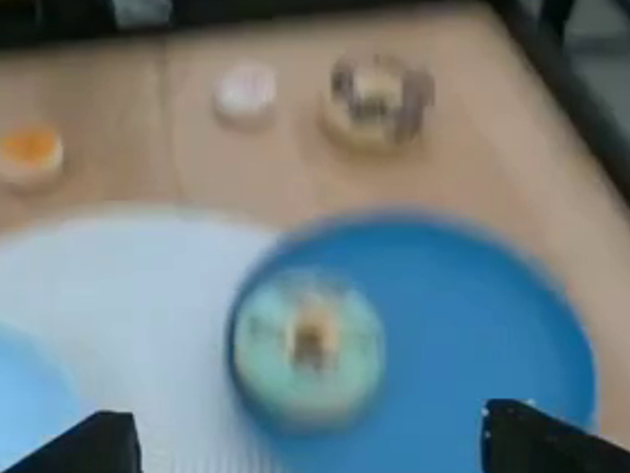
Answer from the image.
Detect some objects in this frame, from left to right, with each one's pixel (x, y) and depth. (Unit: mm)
small white round object: [246, 95]; 566 mm
green donut: [309, 347]; 378 mm

